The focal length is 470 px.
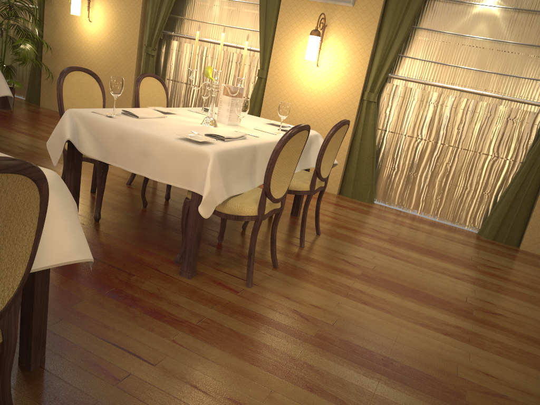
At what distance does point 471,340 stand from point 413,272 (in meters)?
0.84

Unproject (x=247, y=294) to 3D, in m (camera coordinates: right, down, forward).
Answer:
(-0.12, 0.51, 2.60)

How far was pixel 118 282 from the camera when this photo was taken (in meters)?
2.46

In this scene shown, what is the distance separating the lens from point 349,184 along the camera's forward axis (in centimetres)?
507

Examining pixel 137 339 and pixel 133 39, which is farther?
pixel 133 39

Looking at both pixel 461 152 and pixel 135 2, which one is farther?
pixel 135 2

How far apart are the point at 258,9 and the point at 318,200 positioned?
2.82m

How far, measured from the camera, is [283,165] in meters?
2.61

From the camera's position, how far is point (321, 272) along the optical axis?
3.06 meters

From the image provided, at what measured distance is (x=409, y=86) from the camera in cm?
482

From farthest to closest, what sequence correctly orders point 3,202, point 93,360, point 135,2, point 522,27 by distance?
1. point 135,2
2. point 522,27
3. point 93,360
4. point 3,202

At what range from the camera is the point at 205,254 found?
9.83 ft

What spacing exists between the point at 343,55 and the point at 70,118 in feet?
9.91

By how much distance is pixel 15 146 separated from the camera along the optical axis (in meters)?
4.54

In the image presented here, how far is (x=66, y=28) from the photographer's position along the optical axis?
6.29 m

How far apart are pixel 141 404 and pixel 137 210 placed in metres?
2.02

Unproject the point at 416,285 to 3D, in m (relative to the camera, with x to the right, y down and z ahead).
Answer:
(1.00, 0.56, 3.17)

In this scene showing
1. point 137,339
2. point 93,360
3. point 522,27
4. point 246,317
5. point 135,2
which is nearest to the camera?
point 93,360

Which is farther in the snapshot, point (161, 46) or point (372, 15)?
point (161, 46)

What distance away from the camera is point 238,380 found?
1.90m

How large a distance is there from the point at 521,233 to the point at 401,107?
1.70 meters

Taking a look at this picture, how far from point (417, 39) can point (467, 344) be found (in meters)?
3.27

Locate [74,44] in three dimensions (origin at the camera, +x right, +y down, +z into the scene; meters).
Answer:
(-2.63, -2.12, 6.28)
